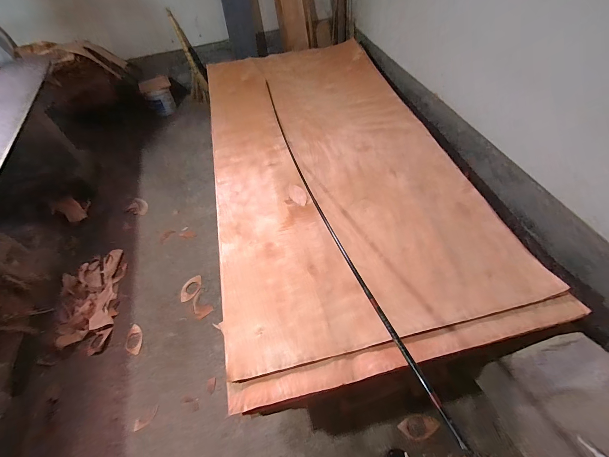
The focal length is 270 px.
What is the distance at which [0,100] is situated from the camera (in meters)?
1.483

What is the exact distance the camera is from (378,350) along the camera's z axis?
3.115 feet

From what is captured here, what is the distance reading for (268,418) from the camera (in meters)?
1.179

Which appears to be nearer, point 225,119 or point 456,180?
point 456,180

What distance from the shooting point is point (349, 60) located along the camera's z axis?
230.4cm

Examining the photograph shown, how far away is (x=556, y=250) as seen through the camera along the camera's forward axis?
131.9cm

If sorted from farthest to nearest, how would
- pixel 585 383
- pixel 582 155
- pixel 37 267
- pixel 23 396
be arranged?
1. pixel 37 267
2. pixel 23 396
3. pixel 582 155
4. pixel 585 383

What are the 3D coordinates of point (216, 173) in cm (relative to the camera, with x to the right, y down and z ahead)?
(-51.6, -32.3, 161.1)

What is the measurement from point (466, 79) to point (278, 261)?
167.7 centimetres

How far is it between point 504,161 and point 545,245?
1.603ft

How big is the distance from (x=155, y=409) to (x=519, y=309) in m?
1.618

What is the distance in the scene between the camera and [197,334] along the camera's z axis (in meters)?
1.455

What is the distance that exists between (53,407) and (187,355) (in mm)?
620

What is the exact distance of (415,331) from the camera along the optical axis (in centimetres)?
101.2

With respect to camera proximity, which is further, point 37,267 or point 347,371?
point 37,267

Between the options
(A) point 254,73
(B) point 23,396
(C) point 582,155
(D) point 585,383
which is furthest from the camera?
(A) point 254,73

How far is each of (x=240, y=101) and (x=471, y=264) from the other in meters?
1.760

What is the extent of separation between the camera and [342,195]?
1.431 m

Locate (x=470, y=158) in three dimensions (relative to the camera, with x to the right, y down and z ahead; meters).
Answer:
(1.056, -0.448, 1.741)

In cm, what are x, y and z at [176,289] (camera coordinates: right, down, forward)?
(-75.8, 36.0, 162.7)

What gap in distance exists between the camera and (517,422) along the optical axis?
0.960 metres

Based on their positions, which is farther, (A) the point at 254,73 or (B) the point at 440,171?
(A) the point at 254,73

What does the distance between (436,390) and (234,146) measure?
5.562ft
